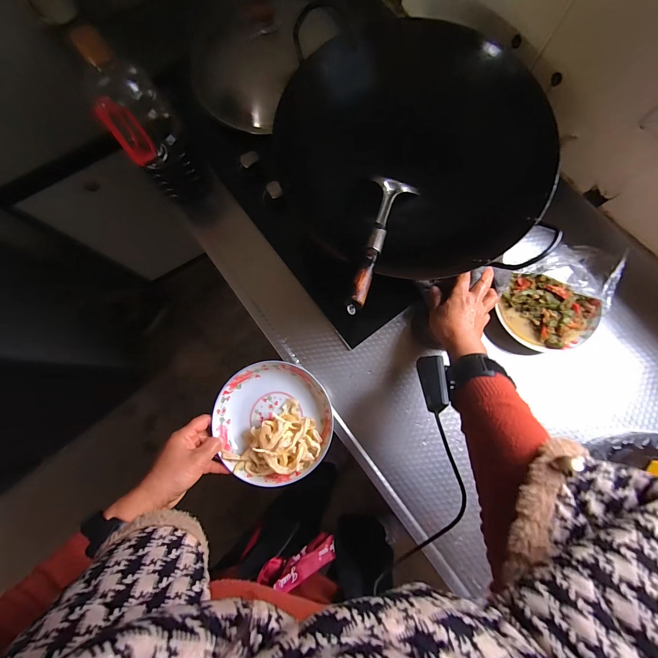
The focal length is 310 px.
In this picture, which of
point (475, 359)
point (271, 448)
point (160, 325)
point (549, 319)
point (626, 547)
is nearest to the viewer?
point (626, 547)

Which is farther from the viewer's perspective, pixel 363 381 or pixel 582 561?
pixel 363 381

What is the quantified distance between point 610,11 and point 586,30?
25mm

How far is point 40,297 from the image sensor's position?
103.1 centimetres

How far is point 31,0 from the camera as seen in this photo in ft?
1.96

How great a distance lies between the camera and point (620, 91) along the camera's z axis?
41.3 centimetres

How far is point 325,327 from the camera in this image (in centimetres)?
55.1

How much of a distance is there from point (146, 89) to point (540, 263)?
657 millimetres

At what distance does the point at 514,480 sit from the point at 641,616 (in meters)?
0.12

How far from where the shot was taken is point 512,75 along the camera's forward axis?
40.8cm

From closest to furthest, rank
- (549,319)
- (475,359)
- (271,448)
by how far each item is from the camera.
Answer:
(475,359) < (271,448) < (549,319)

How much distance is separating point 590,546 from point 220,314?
132.9 centimetres

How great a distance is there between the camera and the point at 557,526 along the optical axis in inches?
8.76

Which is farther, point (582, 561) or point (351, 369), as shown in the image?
point (351, 369)

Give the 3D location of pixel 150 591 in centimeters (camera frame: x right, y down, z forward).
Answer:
(-10.6, 15.5, 18.1)

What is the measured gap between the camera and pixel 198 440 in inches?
16.85

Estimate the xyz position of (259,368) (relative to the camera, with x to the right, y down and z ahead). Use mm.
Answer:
(-104, 59, 458)

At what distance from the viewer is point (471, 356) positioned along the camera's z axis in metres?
0.38

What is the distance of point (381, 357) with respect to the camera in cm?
53.2

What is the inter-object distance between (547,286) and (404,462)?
0.38 meters

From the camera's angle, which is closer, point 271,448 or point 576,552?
point 576,552

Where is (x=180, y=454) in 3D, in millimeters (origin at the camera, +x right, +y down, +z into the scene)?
(-189, 159, 389)

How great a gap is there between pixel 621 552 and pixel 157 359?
1.39 m
